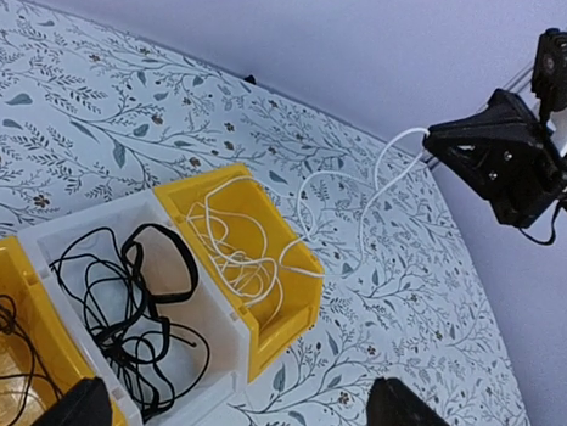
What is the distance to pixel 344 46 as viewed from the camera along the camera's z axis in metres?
0.712

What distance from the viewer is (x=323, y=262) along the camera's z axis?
53.8cm

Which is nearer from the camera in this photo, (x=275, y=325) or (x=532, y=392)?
(x=275, y=325)

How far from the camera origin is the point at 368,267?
0.596 m

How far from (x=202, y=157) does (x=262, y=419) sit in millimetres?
314

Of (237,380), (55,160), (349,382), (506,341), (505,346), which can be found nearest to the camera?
(237,380)

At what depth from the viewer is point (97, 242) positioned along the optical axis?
0.308 m

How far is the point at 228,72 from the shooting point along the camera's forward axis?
2.301ft

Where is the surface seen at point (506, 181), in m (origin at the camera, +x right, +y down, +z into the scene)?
(0.175, -0.022, 0.292)

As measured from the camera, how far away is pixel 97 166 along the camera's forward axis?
0.399 meters

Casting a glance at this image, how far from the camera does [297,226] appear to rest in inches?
21.47

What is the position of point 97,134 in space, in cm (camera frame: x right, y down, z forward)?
(-20.4, -8.6, 42.1)

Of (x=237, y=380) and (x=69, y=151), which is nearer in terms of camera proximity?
(x=237, y=380)

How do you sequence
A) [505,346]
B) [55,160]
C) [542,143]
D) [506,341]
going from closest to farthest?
[542,143] → [55,160] → [505,346] → [506,341]

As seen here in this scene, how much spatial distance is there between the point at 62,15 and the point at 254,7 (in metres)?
0.301

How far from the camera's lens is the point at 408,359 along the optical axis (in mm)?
536

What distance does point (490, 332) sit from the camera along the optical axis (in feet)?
2.423

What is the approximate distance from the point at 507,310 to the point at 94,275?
0.841 metres

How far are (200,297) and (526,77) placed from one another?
0.930 metres

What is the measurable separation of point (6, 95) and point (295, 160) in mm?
417

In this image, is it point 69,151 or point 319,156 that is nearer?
point 69,151

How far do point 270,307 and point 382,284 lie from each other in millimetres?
229

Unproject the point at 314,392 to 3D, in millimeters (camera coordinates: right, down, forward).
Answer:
(36, 189, 411)
